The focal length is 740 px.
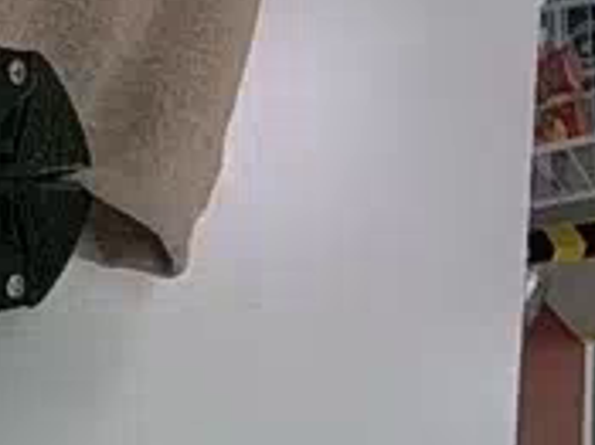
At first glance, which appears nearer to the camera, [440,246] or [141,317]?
[141,317]

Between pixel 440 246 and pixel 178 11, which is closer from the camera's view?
pixel 178 11

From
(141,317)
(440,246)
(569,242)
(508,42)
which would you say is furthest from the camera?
(569,242)

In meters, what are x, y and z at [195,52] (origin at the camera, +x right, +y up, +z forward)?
(-0.039, 0.066, 0.285)

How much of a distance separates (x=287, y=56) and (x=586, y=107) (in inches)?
67.07

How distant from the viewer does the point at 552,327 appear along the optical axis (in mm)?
2825

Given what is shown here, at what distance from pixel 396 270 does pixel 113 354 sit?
195mm

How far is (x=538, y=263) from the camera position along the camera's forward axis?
2.52 metres

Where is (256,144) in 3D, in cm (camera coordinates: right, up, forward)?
(-1.8, 3.6, 34.0)

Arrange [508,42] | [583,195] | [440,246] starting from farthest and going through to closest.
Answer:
1. [583,195]
2. [508,42]
3. [440,246]

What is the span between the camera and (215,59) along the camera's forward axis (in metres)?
0.29

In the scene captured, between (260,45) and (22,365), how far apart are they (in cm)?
18.5

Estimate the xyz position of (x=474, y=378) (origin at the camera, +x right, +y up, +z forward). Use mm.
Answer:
(112, -99, 470)

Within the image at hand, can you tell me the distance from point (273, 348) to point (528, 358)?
2449 mm

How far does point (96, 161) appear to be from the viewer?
248 millimetres

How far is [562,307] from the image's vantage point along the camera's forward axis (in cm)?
278.5

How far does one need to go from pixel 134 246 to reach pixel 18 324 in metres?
0.05

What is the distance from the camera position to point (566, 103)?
1870 mm

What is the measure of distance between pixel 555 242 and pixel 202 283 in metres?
2.30

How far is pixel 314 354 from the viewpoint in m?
0.35

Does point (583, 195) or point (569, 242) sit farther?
point (569, 242)

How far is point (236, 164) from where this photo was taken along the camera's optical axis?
32.7cm

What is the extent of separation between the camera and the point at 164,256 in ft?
0.91
